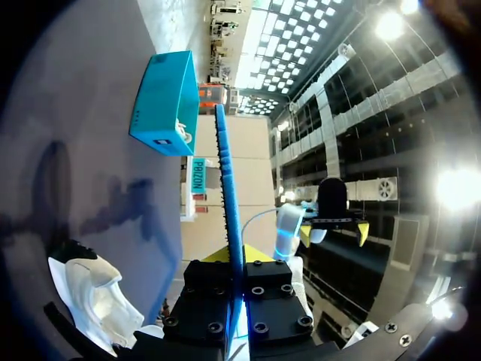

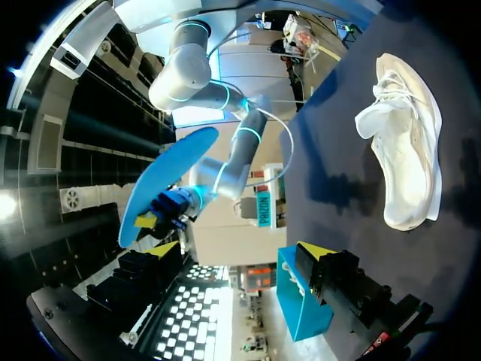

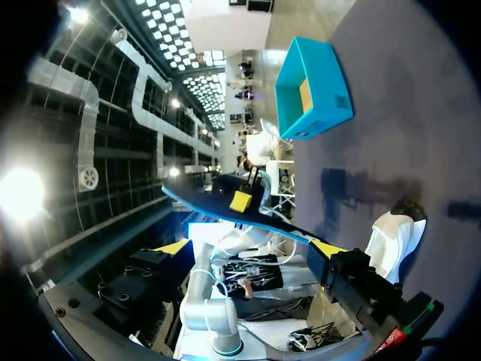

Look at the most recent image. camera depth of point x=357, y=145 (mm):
368
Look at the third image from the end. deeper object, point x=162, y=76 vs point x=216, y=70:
point x=216, y=70
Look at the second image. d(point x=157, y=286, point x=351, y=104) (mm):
487
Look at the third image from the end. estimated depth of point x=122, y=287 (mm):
250
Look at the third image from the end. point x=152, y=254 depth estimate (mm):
497
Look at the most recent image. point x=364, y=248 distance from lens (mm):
337
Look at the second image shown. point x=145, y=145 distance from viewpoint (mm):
4496
